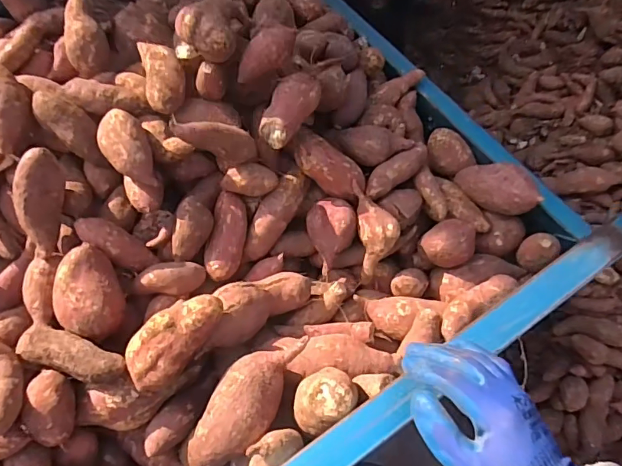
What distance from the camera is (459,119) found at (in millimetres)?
828

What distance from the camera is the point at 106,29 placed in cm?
74.3

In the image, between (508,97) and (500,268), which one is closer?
(500,268)

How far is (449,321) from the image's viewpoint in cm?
64.7

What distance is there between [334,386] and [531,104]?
51.78 inches

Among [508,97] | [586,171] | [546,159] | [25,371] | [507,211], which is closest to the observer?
[25,371]

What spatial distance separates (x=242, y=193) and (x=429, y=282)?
1.128 feet

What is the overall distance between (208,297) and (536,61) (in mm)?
1590

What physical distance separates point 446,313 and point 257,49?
45.7cm

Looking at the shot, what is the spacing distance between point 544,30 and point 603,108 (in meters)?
0.523

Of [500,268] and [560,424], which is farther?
[560,424]

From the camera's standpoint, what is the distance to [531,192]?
2.275ft

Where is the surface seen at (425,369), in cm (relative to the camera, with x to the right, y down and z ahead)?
(9.8, 11.6, 39.1)

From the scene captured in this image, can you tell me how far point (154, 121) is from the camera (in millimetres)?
680

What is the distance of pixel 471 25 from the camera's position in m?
1.984

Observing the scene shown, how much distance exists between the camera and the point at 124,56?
75.3cm

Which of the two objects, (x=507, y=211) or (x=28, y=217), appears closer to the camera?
(x=28, y=217)

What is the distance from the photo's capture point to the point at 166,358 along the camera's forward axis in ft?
1.767

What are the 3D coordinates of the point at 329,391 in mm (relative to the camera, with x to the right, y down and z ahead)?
(20, 170, 490)

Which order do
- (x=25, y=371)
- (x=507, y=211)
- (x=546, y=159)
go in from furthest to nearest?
(x=546, y=159), (x=507, y=211), (x=25, y=371)

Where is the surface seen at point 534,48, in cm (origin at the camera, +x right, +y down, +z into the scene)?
(80.6, -66.6, 164.9)

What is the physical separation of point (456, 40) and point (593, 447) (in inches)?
64.65

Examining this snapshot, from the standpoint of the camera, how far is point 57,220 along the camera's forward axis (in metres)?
0.610
